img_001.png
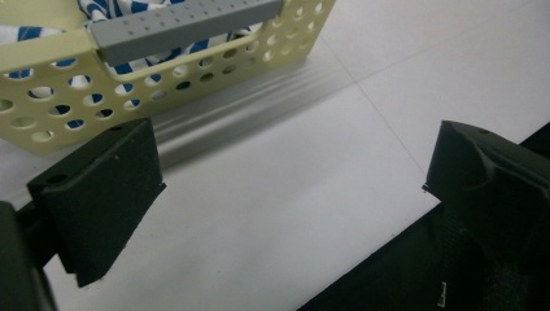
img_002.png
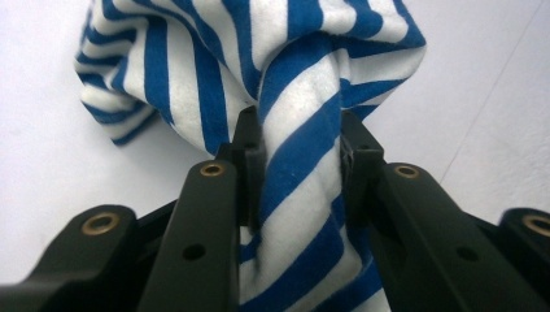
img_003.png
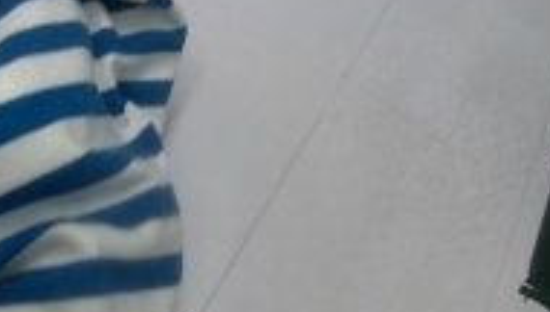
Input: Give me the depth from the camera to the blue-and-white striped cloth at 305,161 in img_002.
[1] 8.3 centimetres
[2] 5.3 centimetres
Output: [1]
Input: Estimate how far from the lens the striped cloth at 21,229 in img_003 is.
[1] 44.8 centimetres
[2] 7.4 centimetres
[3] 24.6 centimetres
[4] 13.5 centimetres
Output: [4]
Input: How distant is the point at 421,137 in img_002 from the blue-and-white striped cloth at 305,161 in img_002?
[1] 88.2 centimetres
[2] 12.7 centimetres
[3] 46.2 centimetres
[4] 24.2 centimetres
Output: [2]
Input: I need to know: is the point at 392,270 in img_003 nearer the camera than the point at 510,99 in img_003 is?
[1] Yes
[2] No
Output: [1]
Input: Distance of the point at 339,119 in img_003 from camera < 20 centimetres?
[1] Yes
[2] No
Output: [2]
